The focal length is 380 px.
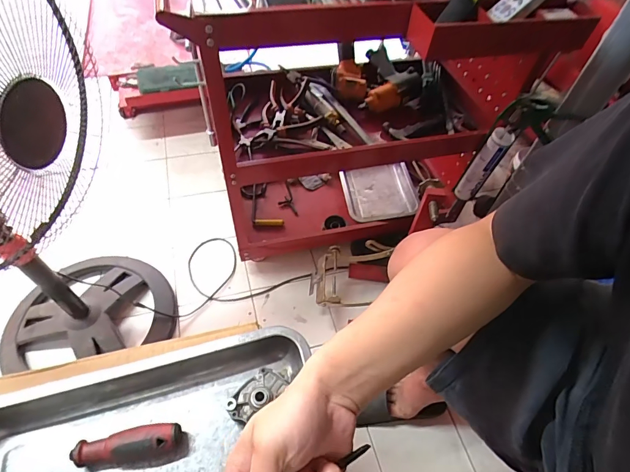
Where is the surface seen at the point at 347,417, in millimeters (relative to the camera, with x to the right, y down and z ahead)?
(27, 147, 308)

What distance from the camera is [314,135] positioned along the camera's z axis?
90.9 centimetres

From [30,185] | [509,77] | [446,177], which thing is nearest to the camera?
[30,185]

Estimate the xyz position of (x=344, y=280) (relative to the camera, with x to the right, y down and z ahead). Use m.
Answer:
(0.085, 0.130, 1.108)

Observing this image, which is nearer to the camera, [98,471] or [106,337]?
[98,471]

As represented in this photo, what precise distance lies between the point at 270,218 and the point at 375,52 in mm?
563

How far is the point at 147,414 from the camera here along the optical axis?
455 millimetres

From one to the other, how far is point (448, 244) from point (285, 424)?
222 mm

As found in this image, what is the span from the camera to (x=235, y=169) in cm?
78.7

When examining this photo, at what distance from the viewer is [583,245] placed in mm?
297

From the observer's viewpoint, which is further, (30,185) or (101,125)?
(101,125)

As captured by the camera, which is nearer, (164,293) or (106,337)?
(106,337)

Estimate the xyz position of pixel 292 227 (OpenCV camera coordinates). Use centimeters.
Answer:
(-6.7, -2.4, 110.3)

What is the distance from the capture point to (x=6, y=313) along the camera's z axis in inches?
38.52

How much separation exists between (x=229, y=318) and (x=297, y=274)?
0.735 feet

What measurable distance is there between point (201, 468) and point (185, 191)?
1.011m

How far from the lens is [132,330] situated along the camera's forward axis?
3.226ft

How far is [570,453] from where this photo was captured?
1.275ft

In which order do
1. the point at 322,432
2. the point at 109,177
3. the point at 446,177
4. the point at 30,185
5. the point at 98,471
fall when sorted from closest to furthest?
the point at 322,432
the point at 98,471
the point at 30,185
the point at 446,177
the point at 109,177

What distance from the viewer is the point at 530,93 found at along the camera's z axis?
2.545 feet

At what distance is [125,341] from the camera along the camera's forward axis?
0.975 m

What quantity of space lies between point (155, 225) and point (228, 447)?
98.6cm

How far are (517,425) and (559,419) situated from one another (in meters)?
0.044
